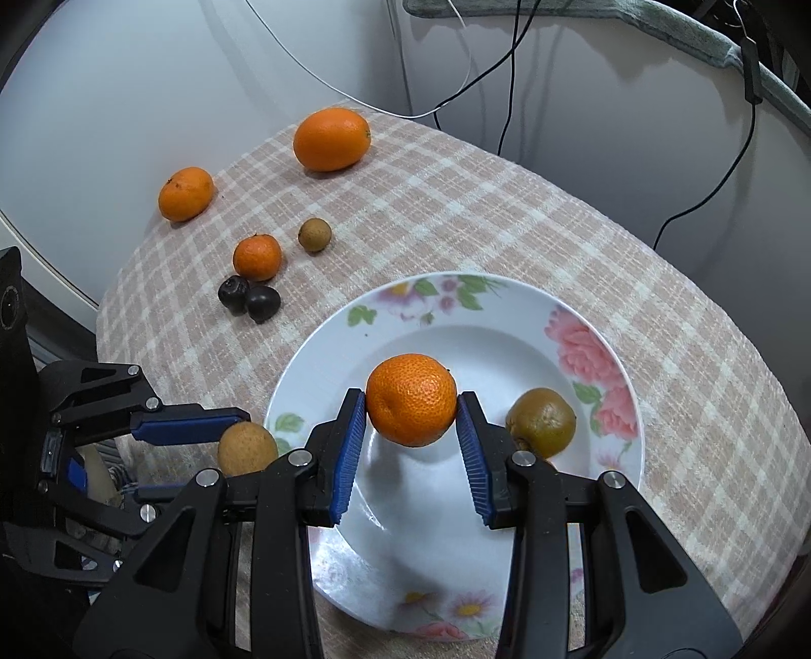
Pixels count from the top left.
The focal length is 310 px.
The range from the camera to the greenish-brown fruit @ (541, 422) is 5 inches.
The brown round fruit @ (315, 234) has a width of 1 inch.
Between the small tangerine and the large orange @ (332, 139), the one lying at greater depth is the large orange.
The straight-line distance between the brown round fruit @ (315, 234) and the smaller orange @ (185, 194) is 8 inches.
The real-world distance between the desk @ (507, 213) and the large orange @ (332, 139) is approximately 7 inches.
